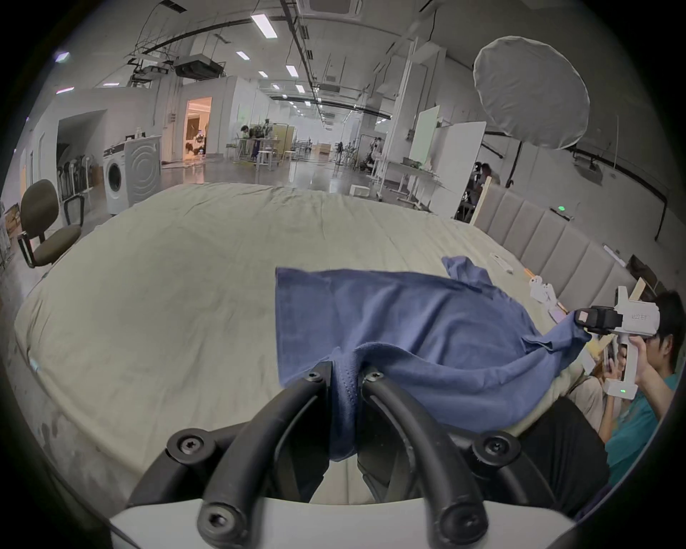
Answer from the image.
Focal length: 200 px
Prompt: How far away does point [425, 176] sit from the point where this was shot, in metres? Digits only.
Response: 3.13

Prompt: How far away does point [281, 169] sit from the point where this was shot, in metres? Digits only.
Response: 4.43

Prompt: How far away does point [472, 260] sit from the point where this was shot, in metres? Digits only.
Response: 0.68

Prompt: How far away does point [341, 208] sit from the point where this was shot, in metres? Digits only.
Response: 0.82

Prompt: How far away does point [361, 166] sit from the point where this was shot, in metres? Digits only.
Response: 6.68

Prompt: How far away does point [423, 143] sit from the point where this was shot, in metres? Digits only.
Response: 3.41

